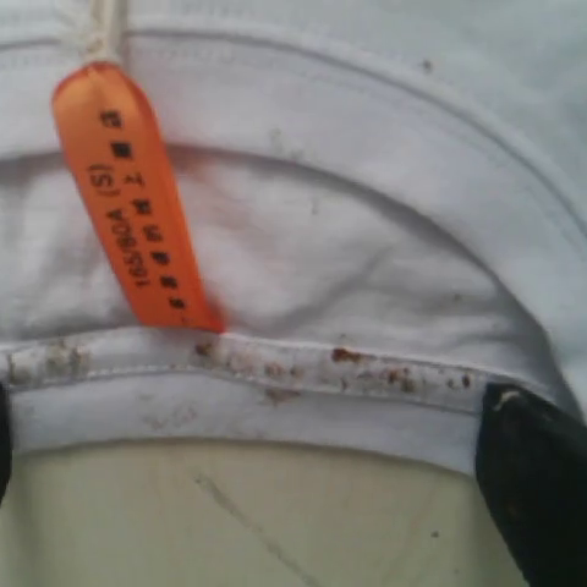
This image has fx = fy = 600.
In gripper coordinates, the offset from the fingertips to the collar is 0.1 cm to the right, 1.1 cm up and 0.1 cm back.
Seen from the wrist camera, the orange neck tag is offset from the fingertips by 2.0 cm to the left.
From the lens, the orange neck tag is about 9.5 cm away.
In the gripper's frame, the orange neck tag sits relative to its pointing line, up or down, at 4.9 cm up.
